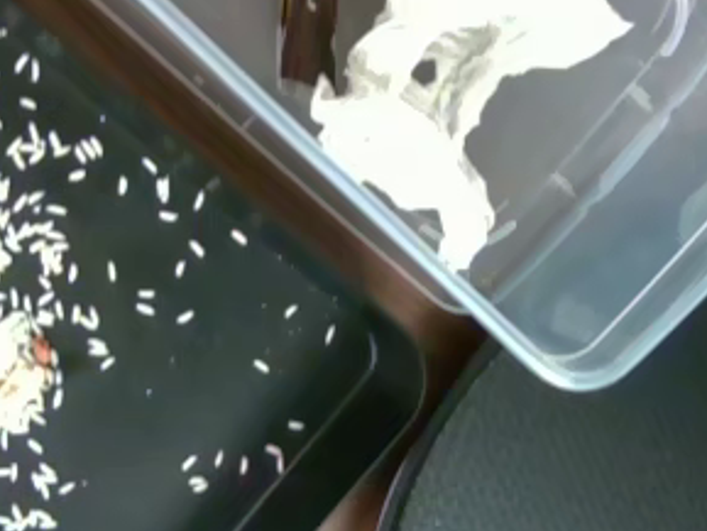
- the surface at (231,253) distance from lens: 301 millimetres
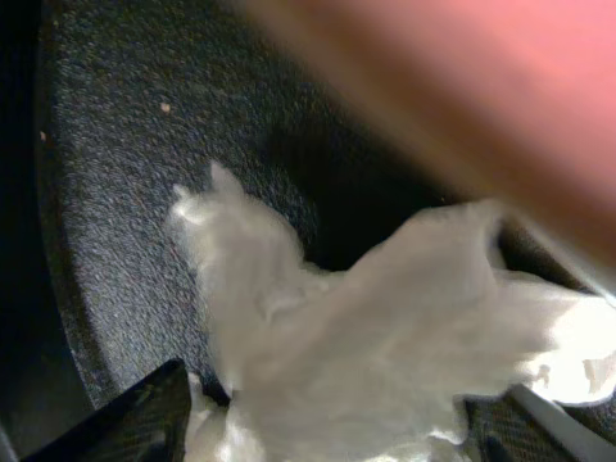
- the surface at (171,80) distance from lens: 91 millimetres
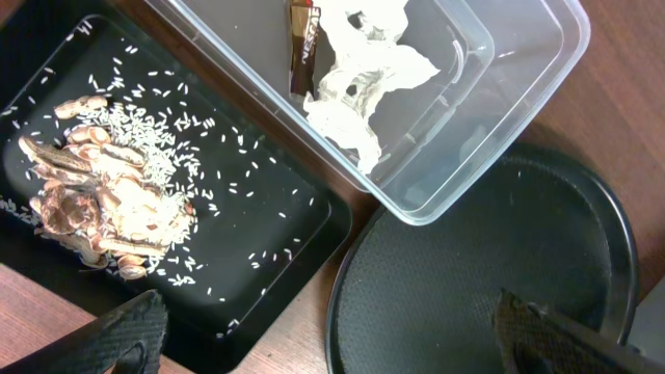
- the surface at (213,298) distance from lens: 306 millimetres
